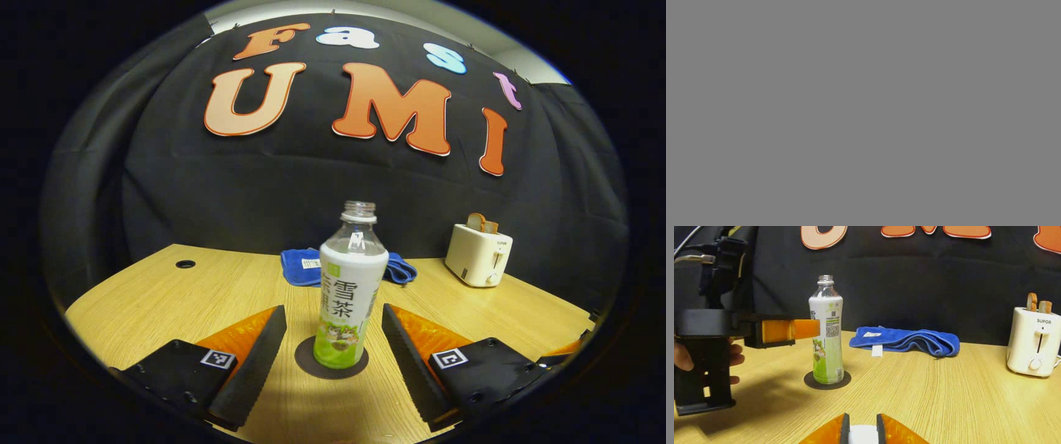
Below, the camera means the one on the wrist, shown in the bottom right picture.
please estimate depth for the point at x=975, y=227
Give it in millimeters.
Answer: 435
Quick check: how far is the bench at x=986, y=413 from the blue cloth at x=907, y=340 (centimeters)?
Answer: 34.5
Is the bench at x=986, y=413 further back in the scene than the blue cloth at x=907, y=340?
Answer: no
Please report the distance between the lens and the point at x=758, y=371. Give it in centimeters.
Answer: 40.5
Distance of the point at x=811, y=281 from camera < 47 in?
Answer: yes
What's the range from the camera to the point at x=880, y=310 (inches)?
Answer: 26.8
